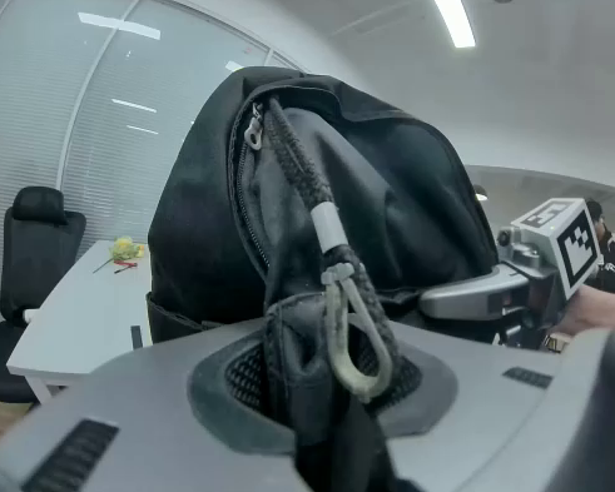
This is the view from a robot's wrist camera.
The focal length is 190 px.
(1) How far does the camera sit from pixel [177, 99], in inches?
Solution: 32.8 inches.
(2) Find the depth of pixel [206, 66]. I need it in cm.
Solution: 84.4 centimeters.
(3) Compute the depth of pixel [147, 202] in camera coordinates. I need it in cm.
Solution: 92.8 centimeters.
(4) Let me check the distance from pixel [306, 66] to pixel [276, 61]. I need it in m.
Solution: 0.316 meters.
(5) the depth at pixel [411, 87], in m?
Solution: 1.944 meters.
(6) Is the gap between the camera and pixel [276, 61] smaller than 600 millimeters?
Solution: No.
